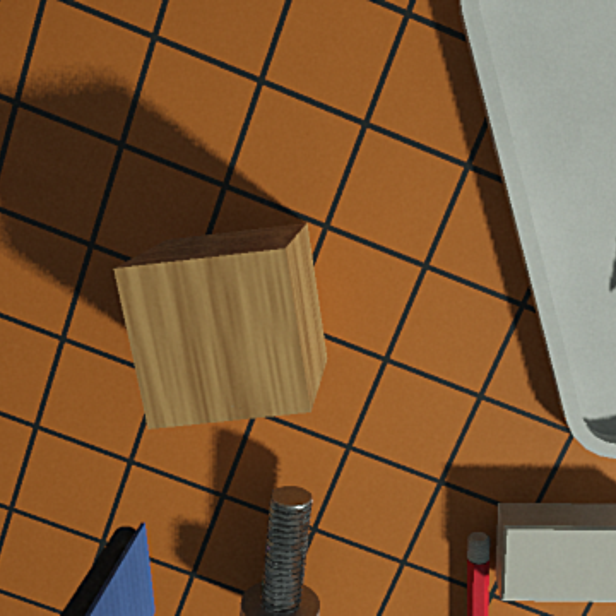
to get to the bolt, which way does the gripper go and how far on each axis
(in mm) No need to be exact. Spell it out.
thirty-seven millimetres left, then seventy-four millimetres down, then one hundred twenty-one millimetres forward

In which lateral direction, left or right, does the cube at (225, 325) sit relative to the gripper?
left

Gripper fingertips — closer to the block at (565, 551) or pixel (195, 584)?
the block at (565, 551)

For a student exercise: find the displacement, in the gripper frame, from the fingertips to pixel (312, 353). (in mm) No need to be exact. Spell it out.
twenty-four millimetres left, then nine millimetres up, then one hundred eight millimetres forward

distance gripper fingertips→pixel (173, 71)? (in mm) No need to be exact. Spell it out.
one hundred eighty-six millimetres

